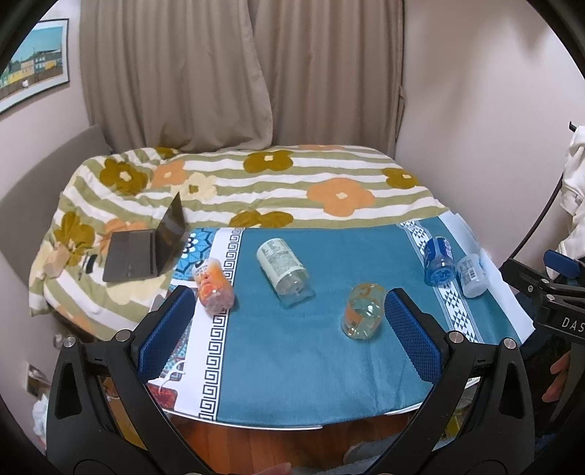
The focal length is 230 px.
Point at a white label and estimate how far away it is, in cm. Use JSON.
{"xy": [283, 269], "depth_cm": 35.6}
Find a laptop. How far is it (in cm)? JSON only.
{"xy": [146, 249], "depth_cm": 72.6}
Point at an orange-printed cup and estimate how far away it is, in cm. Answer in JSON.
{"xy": [214, 285], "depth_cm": 33.1}
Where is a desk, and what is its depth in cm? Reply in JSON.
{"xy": [293, 384], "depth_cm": 26.3}
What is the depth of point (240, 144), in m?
1.381
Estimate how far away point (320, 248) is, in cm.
47.5
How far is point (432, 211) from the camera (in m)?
0.809
